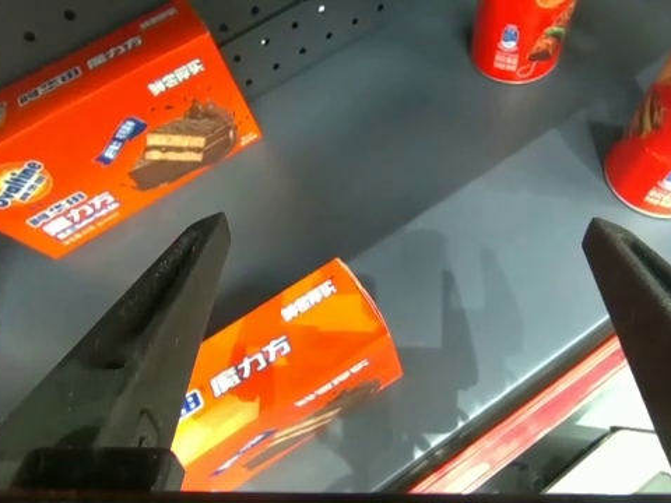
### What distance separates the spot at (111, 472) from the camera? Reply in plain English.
The range from the camera to the spot at (111, 472) is 6.5 cm.

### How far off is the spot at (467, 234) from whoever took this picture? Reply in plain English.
Seen from the camera, the spot at (467, 234) lies at a depth of 29.2 cm.

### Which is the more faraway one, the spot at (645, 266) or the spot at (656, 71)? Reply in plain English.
Of the spot at (645, 266) and the spot at (656, 71), the more distant from the viewpoint is the spot at (656, 71).

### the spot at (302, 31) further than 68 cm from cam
nope

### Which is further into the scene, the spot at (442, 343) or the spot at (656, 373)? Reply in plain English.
Between the spot at (442, 343) and the spot at (656, 373), the object deeper in the scene is the spot at (442, 343).

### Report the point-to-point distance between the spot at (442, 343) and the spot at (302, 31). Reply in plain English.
From the spot at (442, 343) to the spot at (302, 31) it is 25.0 cm.

